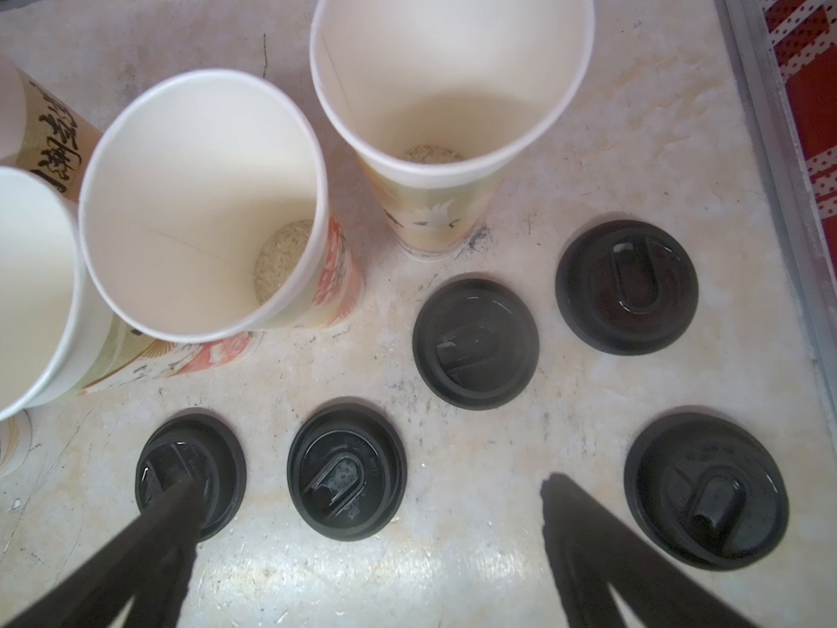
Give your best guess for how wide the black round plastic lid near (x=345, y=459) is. Approximately 9 centimeters
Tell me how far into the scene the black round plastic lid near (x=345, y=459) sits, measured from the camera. Approximately 25 centimeters
